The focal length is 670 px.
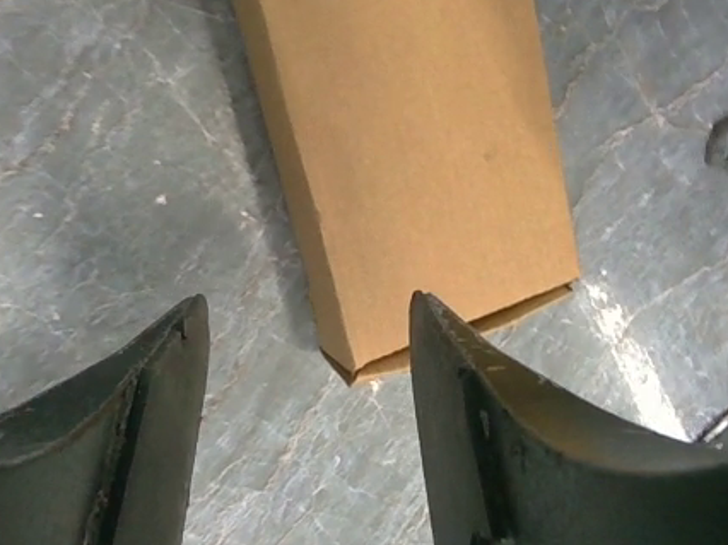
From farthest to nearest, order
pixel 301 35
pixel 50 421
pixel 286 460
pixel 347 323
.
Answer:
1. pixel 286 460
2. pixel 347 323
3. pixel 301 35
4. pixel 50 421

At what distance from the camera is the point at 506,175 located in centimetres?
20.2

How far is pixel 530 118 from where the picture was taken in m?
0.201

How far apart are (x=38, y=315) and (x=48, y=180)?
38 millimetres

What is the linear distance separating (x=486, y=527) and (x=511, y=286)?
0.130m

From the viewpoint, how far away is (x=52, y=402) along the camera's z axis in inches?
3.41

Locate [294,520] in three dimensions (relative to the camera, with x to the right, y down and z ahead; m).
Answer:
(-0.024, 0.084, 0.233)

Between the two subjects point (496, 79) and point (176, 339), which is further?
point (496, 79)

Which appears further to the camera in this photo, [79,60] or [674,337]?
[674,337]

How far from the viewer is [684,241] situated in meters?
0.283

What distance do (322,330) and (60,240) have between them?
8.2 cm

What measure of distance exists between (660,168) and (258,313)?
0.169m

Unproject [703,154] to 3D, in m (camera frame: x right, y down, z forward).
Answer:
(0.137, -0.048, 0.277)

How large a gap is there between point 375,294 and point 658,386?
161 mm

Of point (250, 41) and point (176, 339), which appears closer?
point (176, 339)

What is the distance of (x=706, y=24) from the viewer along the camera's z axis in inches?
10.40

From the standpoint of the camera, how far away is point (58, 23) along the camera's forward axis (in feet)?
0.558

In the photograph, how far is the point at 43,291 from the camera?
18.3 cm

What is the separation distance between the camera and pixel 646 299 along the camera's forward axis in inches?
11.03

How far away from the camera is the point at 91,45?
6.87 inches

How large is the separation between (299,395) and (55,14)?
0.448ft

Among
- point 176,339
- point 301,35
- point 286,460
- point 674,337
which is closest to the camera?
point 176,339

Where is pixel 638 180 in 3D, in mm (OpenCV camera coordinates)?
(106, -36, 265)
